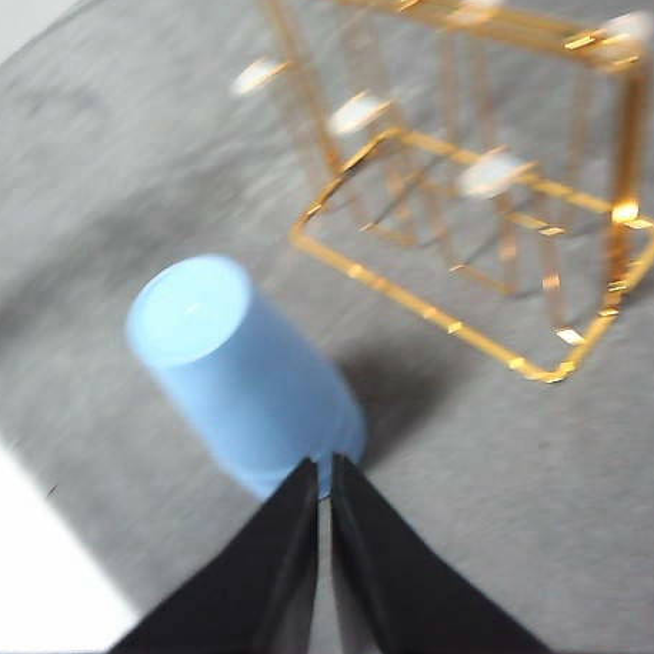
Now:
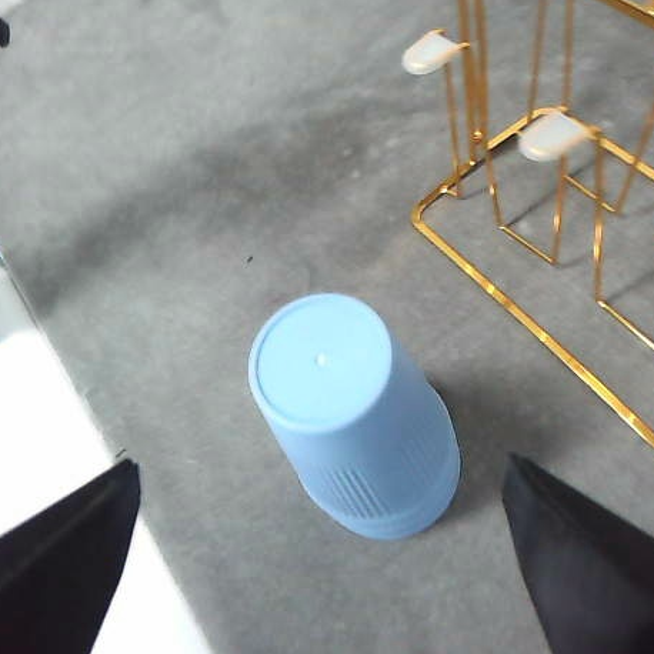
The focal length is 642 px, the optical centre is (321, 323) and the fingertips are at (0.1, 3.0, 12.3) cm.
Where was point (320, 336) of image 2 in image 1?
[189, 290]
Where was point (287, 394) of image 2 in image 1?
[167, 342]
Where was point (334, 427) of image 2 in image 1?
[205, 354]
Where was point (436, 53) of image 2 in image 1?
[262, 74]
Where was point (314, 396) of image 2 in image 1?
[189, 336]
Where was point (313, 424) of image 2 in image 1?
[188, 356]
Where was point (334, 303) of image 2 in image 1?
[199, 265]
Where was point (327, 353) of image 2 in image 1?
[196, 302]
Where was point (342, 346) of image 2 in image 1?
[207, 293]
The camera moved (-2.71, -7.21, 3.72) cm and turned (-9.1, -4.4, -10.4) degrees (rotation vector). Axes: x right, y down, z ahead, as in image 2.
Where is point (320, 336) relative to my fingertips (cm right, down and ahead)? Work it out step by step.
Same point in image 1: (189, 290)
Lens distortion: small
With the camera's turn undone = (189, 290) rotated by (9.1, 4.4, 10.4) degrees = (255, 168)
Shift in y = 168 - 336 = -168 px
Pixels from centre = 168 - 323 = -155 px
Depth = (focal length × move down - pixels from centre × move ahead) / shift = (642 × (-7.21) - (-155) × 3.72) / (-168) = (-4628.82 - (-576.6)) / (-168) = -4052.22 / (-168) = 24.1 cm
Right of the camera = (x - centre x) × depth / focal length = (320 - 321) × 24.1 / 642 = 0.0 cm
Down from the camera = (y - centre y) × depth / focal length = (336 - 323) × 24.1 / 642 = 0.5 cm
Offset = (right, down, depth) - fingertips = (0.0, 0.5, 24.1) - (0.1, 3.0, 12.3) = (-0.1, -2.5, 11.8) cm
Between the fingers? no
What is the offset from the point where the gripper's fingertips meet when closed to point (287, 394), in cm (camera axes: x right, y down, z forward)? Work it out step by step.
Same point in image 1: (167, 342)
Lens distortion: small
With the camera's turn undone = (167, 342) rotated by (9.1, 4.4, 10.4) degrees = (225, 217)
Shift in y = 217 - 394 = -177 px
Pixels from centre = 217 - 323 = -106 px
Depth = (focal length × move down - pixels from centre × move ahead) / shift = (642 × (-7.21) - (-106) × 3.72) / (-177) = (-4628.82 - (-394.32)) / (-177) = -4234.5 / (-177) = 23.9 cm
Right of the camera = (x - centre x) × depth / focal length = (287 - 321) × 23.9 / 642 = -1.3 cm
Down from the camera = (y - centre y) × depth / focal length = (394 - 323) × 23.9 / 642 = 2.6 cm
Offset = (right, down, depth) - fingertips = (-1.3, 2.6, 23.9) - (0.1, 3.0, 12.3) = (-1.4, -0.4, 11.6) cm
Between the fingers? no
